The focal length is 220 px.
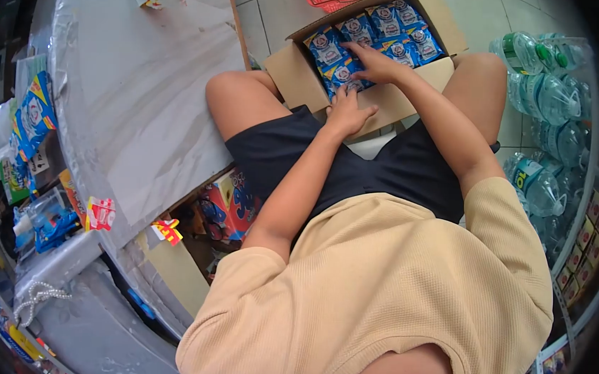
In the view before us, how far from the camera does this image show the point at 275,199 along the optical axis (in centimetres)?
38.5

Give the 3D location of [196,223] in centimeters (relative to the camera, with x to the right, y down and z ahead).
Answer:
(-29.3, 10.7, 57.1)

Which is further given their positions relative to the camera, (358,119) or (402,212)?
(358,119)

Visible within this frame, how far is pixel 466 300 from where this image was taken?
13.6cm

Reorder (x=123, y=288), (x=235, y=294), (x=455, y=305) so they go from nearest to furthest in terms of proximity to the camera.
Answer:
(x=455, y=305) < (x=235, y=294) < (x=123, y=288)

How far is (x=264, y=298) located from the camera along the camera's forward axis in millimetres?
217

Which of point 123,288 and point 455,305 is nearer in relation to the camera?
point 455,305

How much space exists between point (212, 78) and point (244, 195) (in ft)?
1.05

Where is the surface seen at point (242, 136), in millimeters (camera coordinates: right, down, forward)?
(-117, -106, 437)

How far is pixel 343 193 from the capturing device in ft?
1.28

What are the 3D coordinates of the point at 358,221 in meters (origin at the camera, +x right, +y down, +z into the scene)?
(0.089, 0.052, 0.317)

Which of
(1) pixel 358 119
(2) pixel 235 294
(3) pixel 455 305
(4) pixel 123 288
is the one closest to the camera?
(3) pixel 455 305

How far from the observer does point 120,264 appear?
0.765 feet

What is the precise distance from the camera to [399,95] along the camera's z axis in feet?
1.52

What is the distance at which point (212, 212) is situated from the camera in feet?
1.72

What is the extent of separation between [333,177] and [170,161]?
0.32m

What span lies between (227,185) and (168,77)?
0.957 ft

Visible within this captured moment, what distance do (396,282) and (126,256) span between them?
0.37 m

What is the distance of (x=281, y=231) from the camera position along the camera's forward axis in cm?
37.7

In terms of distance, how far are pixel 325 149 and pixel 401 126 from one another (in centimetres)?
26.4

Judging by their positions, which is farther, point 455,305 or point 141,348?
point 141,348

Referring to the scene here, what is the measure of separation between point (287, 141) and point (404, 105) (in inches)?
11.75

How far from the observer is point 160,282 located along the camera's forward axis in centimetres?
30.7
